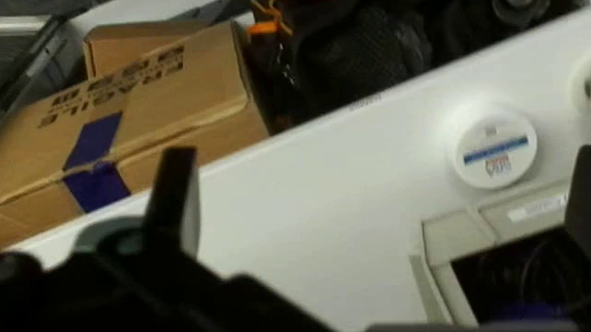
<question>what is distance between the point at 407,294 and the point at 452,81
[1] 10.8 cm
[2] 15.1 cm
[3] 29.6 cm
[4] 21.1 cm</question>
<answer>[4]</answer>
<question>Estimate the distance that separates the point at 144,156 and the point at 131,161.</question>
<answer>1.5 cm</answer>
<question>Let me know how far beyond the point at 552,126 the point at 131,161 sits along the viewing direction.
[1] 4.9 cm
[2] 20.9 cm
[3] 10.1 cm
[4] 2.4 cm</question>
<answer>[3]</answer>
